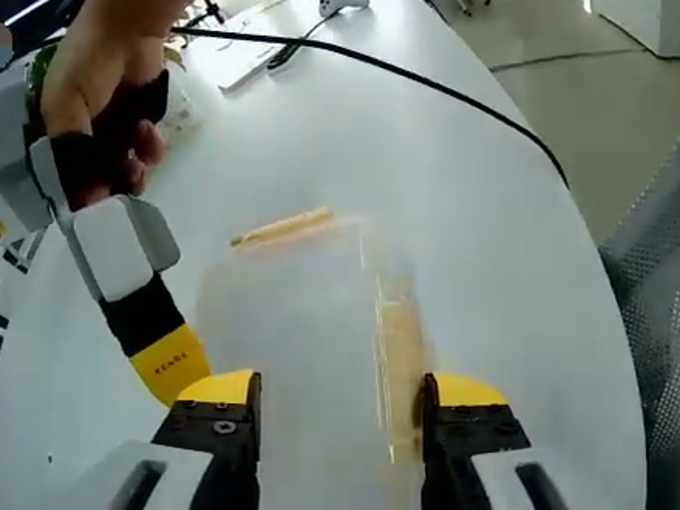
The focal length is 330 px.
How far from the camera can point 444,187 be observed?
23.9 cm

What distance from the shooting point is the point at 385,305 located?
0.682ft

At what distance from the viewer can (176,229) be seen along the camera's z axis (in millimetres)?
357

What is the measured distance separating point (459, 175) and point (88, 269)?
245 mm

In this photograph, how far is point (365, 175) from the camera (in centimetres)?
27.8

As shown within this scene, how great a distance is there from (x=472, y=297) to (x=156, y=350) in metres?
0.170

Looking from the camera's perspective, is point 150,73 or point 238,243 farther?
point 238,243

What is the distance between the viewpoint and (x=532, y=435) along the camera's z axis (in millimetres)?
132

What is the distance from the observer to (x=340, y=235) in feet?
0.831

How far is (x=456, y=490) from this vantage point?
0.168 feet

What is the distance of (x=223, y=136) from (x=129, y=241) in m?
0.400

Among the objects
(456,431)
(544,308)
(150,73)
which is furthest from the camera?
(544,308)

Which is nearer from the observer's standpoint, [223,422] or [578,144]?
[223,422]

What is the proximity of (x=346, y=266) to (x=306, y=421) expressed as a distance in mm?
112

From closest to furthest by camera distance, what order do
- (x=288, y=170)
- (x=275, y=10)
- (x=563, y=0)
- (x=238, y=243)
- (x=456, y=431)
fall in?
(x=456, y=431)
(x=238, y=243)
(x=288, y=170)
(x=275, y=10)
(x=563, y=0)

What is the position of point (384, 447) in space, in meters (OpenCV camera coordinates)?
(0.024, 0.110, 0.162)

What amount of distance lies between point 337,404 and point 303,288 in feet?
0.297

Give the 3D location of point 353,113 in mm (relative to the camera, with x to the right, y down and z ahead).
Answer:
(14, -156, 339)

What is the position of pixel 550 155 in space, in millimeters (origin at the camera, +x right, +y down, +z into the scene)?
(168, -75, 211)

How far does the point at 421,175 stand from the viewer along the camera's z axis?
0.254 meters

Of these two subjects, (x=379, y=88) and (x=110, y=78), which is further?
(x=379, y=88)

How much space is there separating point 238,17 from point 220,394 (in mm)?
1718

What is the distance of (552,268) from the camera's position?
174 millimetres
